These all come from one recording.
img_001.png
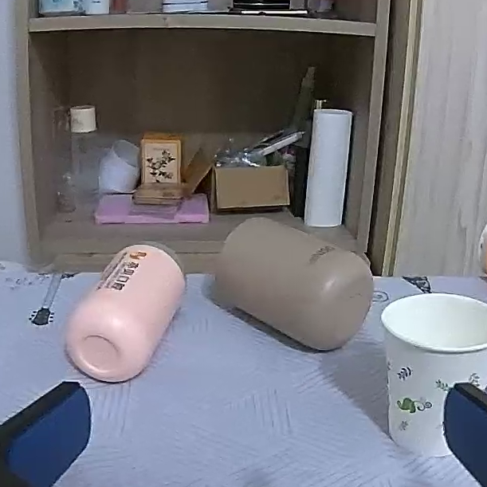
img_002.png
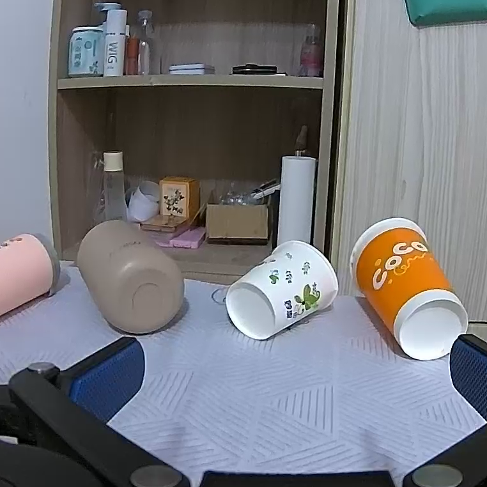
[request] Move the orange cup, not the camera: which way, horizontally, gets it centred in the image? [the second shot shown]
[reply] left
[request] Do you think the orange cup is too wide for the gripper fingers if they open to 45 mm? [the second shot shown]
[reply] yes
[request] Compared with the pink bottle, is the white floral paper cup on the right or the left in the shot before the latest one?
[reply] right
